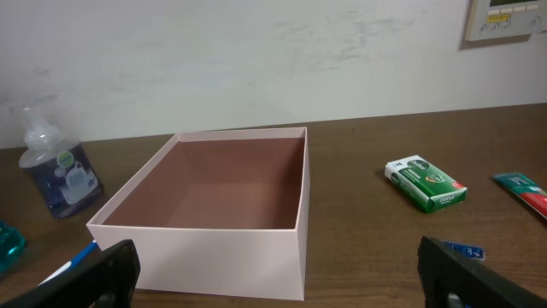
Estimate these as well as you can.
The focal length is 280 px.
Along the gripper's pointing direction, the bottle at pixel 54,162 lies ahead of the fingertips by 0.28 m.
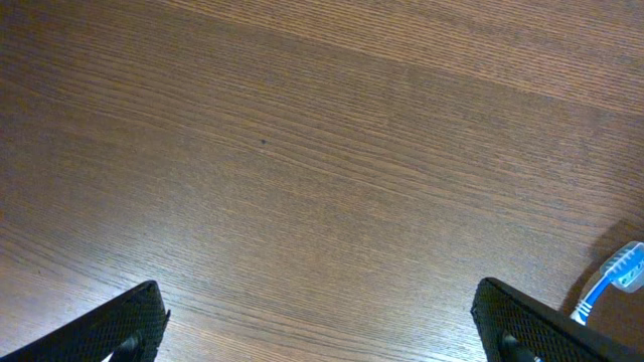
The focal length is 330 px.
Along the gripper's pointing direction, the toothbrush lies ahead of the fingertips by 0.13 m.
